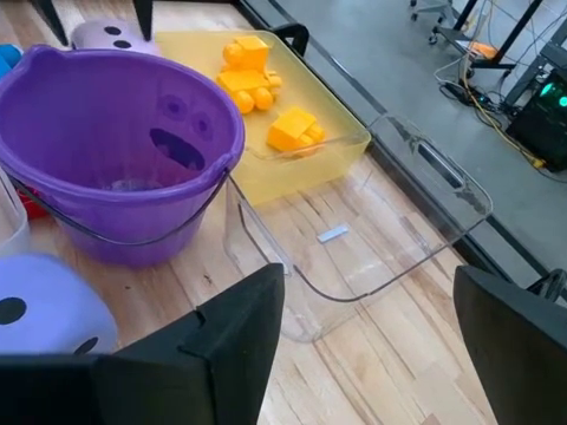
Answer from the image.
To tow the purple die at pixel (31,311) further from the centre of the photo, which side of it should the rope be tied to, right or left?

left

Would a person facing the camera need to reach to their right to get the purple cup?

yes

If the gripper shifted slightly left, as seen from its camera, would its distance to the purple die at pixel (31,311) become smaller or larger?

smaller

